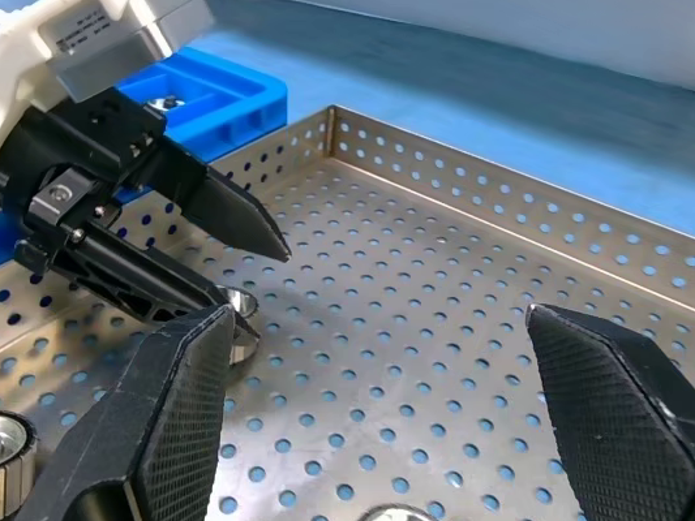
<question>I need the actual distance from point (179, 117) to point (103, 209), not the on-screen one.
[A] 34.8 centimetres [B] 9.0 centimetres [C] 68.7 centimetres [D] 17.7 centimetres</question>
<answer>D</answer>
<question>I need the actual distance from point (414, 288) to point (487, 420), not the on-screen one.
[A] 8.2 centimetres [B] 5.3 centimetres</question>
<answer>A</answer>
<question>I need the actual distance from point (13, 77) to point (11, 159), not the on-screen one.
[A] 1.7 centimetres [B] 3.3 centimetres [C] 6.3 centimetres [D] 0.9 centimetres</question>
<answer>B</answer>
<question>distance camera point (103, 209)
[A] 18.9 centimetres [B] 13.4 centimetres</question>
<answer>A</answer>
